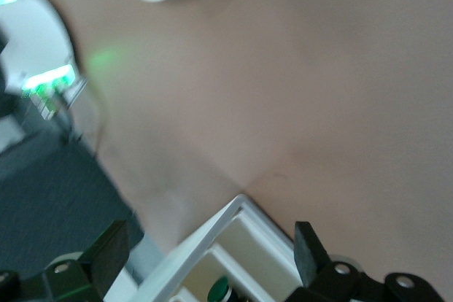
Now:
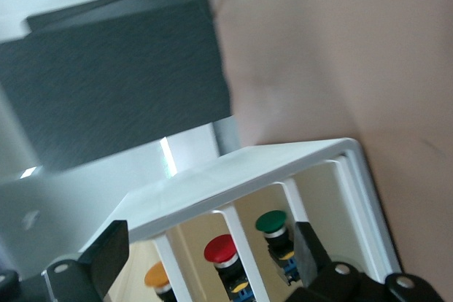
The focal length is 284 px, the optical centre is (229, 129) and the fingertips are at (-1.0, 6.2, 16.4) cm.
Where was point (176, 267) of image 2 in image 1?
out of view
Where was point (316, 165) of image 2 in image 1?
[227, 225]
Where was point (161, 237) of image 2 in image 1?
out of view
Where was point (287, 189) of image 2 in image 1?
[216, 251]
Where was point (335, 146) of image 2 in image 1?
[232, 205]
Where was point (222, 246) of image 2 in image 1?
out of view
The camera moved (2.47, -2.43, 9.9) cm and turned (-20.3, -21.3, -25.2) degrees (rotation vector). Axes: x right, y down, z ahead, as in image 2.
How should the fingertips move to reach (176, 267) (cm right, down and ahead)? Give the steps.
Same point in image 1: out of view, so can't triangulate
Depth by eye ≈ 25.3 cm
Right of the camera = (x - centre x) · depth / focal length = (176 - 229) · 25.3 / 284 = -4.7 cm
Down from the camera = (y - centre y) · depth / focal length = (267 - 129) · 25.3 / 284 = 12.3 cm
From the fingertips = (right, down, depth) - fingertips = (-4.7, 12.3, 25.3) - (-1.0, 6.2, 16.4) = (-3.7, 6.1, 8.9) cm
Would closing now pinch that exact spot? no
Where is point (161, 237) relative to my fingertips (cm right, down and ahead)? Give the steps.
Same point in image 1: out of view, so can't triangulate
Depth by eye ≈ 24.8 cm
Right of the camera = (x - centre x) · depth / focal length = (161 - 229) · 24.8 / 284 = -5.9 cm
Down from the camera = (y - centre y) · depth / focal length = (237 - 129) · 24.8 / 284 = 9.4 cm
From the fingertips = (right, down, depth) - fingertips = (-5.9, 9.4, 24.8) - (-1.0, 6.2, 16.4) = (-4.9, 3.2, 8.4) cm
Would closing now pinch that exact spot? no
